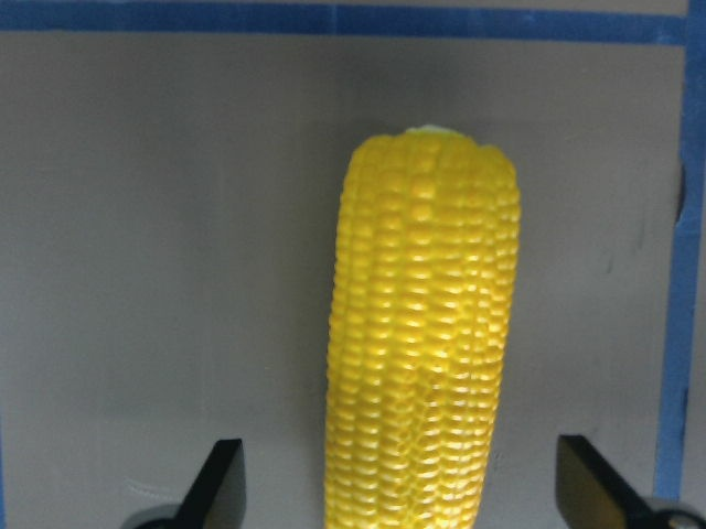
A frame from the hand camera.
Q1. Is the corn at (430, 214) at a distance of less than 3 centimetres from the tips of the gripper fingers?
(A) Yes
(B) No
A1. B

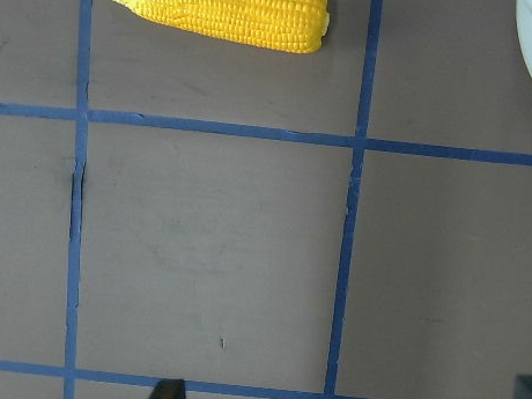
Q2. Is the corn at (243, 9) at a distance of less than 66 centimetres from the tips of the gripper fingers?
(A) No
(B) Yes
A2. B

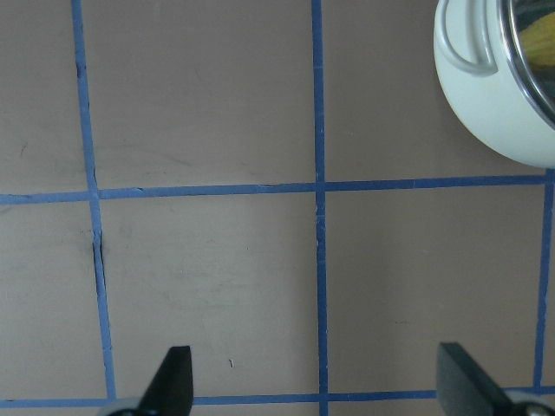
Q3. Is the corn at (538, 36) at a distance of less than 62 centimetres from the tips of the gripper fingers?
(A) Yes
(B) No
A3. A

